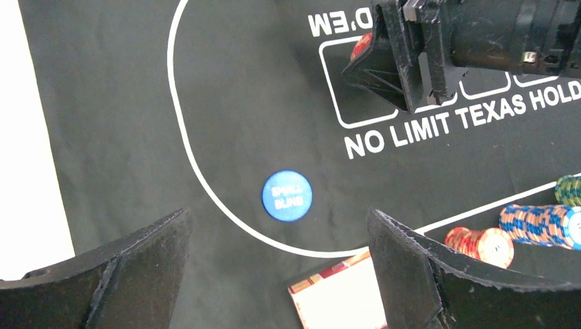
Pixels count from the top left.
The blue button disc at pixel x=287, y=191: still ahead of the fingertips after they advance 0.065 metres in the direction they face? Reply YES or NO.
YES
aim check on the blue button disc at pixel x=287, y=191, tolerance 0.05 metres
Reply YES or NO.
NO
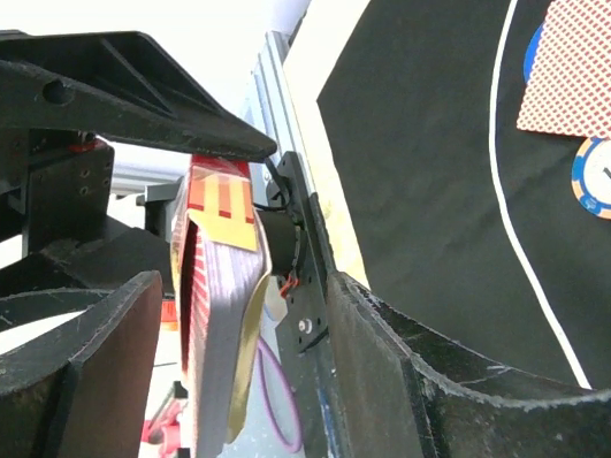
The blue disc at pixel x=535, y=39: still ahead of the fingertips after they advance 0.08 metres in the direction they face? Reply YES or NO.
YES
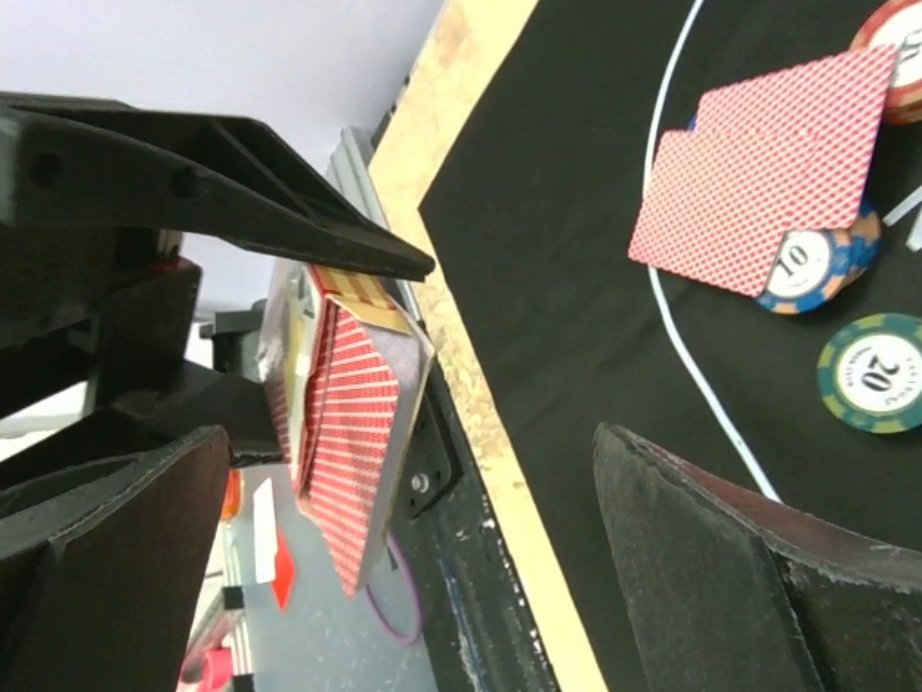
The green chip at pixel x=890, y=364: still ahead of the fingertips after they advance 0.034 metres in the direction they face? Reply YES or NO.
YES
